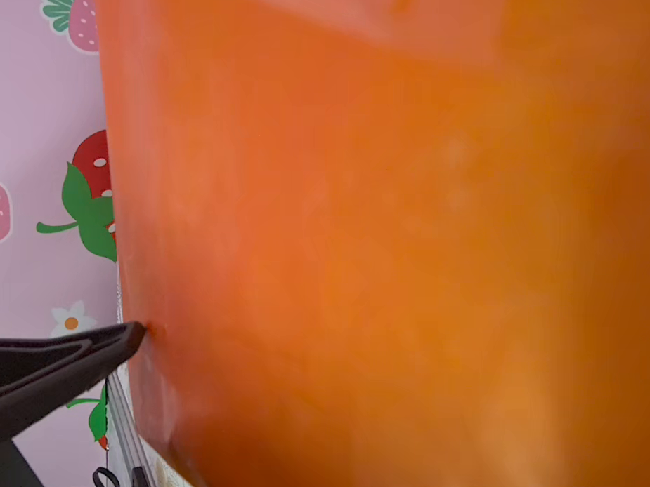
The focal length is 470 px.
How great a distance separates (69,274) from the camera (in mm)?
566

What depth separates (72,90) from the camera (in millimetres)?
518

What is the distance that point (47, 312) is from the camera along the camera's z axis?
22.08 inches

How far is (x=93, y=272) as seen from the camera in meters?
0.58

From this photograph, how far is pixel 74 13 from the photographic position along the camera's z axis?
1.642ft

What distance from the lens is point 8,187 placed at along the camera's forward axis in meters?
0.50

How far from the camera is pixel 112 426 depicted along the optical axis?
605 mm

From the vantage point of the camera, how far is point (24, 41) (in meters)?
0.48
